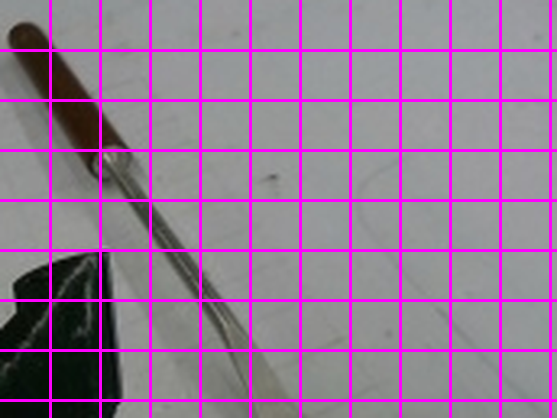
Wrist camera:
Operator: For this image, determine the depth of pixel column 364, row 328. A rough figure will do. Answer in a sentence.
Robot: The range from the camera to pixel column 364, row 328 is 209 mm.
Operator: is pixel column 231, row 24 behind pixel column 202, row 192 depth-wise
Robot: Yes.
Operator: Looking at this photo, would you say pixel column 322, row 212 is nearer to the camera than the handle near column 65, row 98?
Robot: Yes.
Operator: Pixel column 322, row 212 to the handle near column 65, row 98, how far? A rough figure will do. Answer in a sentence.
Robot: The real-world distance between pixel column 322, row 212 and the handle near column 65, row 98 is approximately 118 mm.
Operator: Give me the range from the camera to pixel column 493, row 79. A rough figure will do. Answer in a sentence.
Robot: Pixel column 493, row 79 lies at roughly 307 mm from the camera.
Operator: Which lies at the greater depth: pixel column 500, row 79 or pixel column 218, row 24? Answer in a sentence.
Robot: Of pixel column 500, row 79 and pixel column 218, row 24, the camera is farther from pixel column 218, row 24.
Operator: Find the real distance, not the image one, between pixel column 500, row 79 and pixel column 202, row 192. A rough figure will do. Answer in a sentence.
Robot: The Euclidean distance from pixel column 500, row 79 to pixel column 202, row 192 measures 140 mm.
